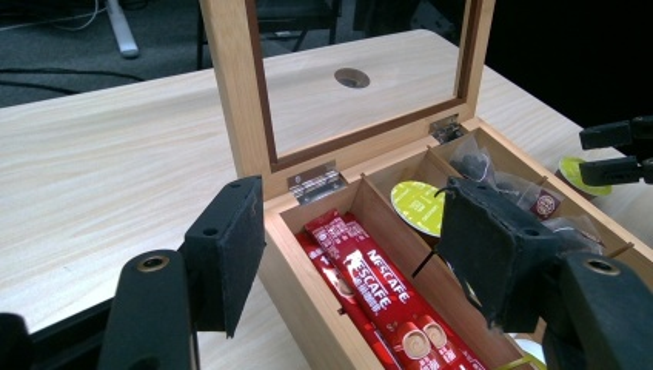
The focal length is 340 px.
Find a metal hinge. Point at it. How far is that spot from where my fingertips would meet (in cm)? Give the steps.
Where the fingertips would meet: at (354, 207), depth ≈ 11.4 cm
Metal hinge: at (318, 181), depth ≈ 22.4 cm
Ahead = object depth - fingertip depth = 22.4 - 11.4 = 11.0 cm
Right of the fingertips ≈ -1.5 cm
Down from the fingertips ≈ -1.0 cm
Total distance = √(ahead² + right² + down²) = √(11.0² + (-1.5)² + (-1.0)²) = 11.1 cm
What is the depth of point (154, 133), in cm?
33.0
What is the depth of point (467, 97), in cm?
29.3
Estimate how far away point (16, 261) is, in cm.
22.9
